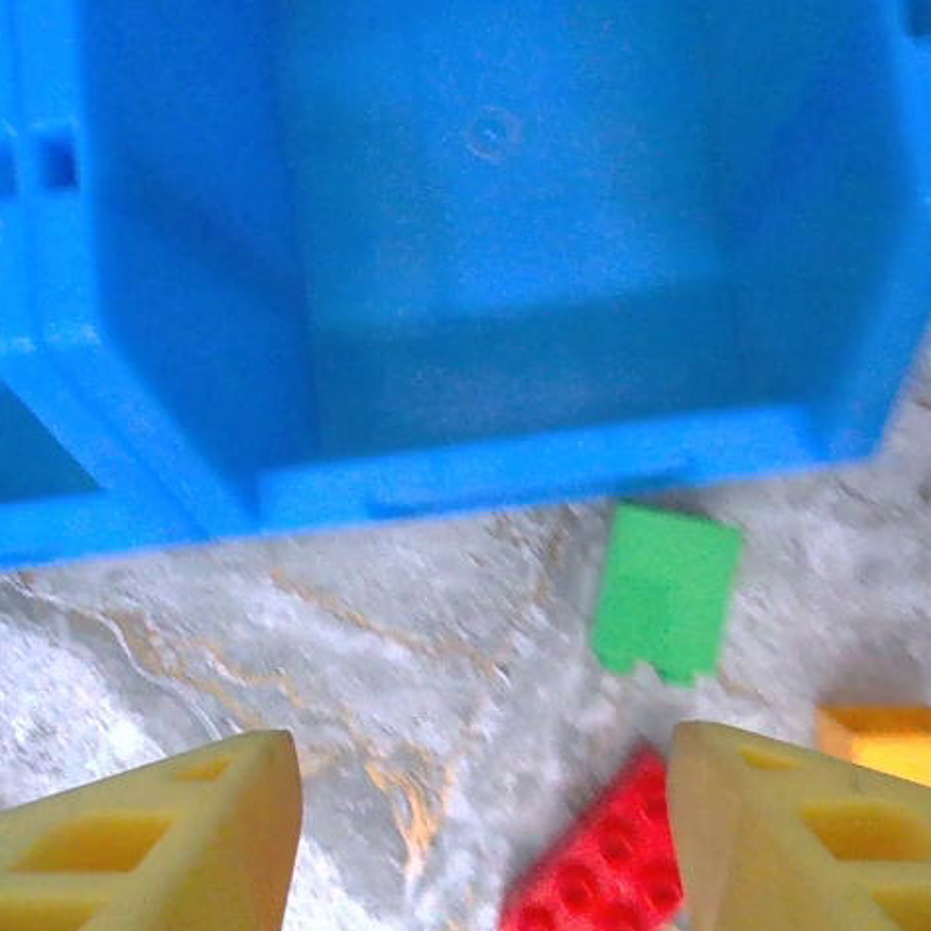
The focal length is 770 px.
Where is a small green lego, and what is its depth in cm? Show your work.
Position in the image: (668, 561)
Endpoints: (651, 664), (680, 515)
Apparent size = √((680 − 651)² + (664 − 515)²) = 152 px
Actual size ≈ 3.8 cm
Depth = focal length × actual size / apparent size = 770 × 3.8 / 152 = 19.2 cm
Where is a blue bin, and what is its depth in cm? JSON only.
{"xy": [209, 266], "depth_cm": 17.1}
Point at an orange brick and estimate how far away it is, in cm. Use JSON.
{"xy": [914, 743], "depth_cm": 18.5}
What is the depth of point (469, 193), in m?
0.23
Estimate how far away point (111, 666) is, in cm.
24.1
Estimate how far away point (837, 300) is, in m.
0.15
